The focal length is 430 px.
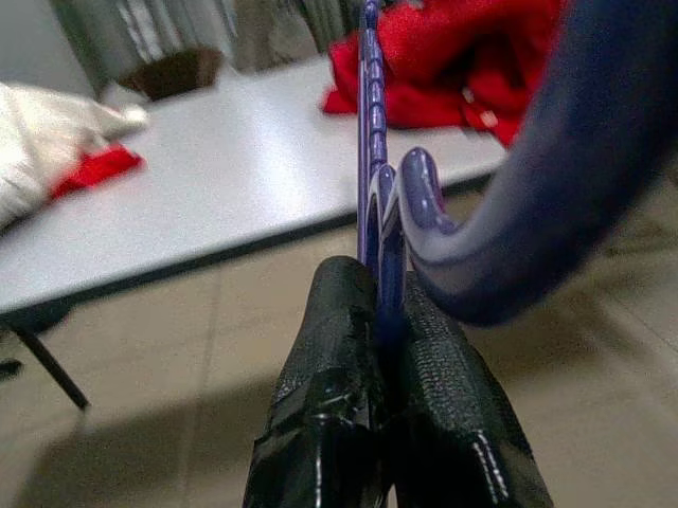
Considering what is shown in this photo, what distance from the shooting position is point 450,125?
1.168 ft

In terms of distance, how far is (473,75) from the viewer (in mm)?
351

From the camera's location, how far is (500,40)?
335 mm

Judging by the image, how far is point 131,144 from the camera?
0.585 m

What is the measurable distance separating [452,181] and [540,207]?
242 millimetres

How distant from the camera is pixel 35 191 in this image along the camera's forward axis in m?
0.407

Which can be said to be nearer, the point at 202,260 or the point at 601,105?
the point at 601,105

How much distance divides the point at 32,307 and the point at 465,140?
1.058 feet

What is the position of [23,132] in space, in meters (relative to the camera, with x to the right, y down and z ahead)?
(-0.332, -0.120, 0.459)

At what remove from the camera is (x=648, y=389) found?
2.743 ft

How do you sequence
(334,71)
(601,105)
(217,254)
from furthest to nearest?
(334,71) → (217,254) → (601,105)

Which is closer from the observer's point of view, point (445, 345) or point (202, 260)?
point (445, 345)

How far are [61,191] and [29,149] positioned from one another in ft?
0.157

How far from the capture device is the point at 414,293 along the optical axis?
0.239ft

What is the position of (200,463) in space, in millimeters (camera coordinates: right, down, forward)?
(-290, 468, 922)

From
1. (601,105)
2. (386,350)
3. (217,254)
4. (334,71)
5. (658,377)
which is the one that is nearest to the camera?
(601,105)

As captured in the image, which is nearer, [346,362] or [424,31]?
[346,362]

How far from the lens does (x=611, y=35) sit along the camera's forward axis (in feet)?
0.150

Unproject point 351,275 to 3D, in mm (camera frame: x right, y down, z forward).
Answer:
(3, 5, 78)

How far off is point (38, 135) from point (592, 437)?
99.3cm

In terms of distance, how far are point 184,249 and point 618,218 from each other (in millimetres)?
272

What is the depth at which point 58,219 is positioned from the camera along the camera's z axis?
39.8 cm
